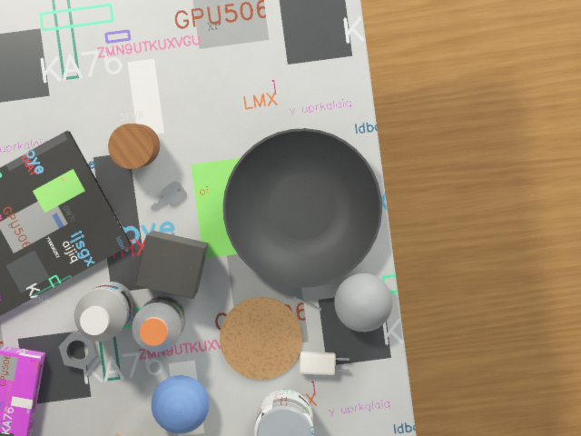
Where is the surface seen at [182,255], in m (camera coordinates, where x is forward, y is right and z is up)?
(1.805, -0.120, -0.042)

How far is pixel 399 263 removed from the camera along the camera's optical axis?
2.540 m

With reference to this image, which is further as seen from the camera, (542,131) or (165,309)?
(542,131)

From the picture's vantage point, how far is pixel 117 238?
6.138 ft

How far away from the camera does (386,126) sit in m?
2.529

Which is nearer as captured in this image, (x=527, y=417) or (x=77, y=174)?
(x=77, y=174)

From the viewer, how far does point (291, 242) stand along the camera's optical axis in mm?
1884

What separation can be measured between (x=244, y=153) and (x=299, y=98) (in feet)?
0.292

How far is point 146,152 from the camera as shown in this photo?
1.795m

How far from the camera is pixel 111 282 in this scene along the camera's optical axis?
1888mm

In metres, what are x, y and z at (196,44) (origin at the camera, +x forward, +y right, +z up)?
(1.877, -0.109, 0.200)

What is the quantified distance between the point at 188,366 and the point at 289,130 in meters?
0.302

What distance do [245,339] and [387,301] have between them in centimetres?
17.6

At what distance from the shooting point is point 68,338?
187.5cm

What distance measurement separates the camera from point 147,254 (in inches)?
71.06

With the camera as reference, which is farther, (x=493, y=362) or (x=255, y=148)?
(x=493, y=362)

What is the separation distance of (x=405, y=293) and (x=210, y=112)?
2.476ft

